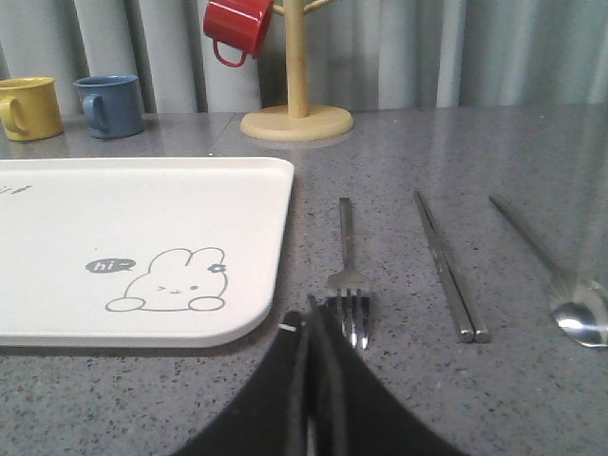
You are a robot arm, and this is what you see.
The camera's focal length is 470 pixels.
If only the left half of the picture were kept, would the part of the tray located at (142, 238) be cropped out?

No

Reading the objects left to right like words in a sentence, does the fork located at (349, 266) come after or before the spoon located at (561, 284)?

Before

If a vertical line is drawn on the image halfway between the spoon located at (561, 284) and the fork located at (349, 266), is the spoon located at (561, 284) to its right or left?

Right

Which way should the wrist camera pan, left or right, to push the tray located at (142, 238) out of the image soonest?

Right

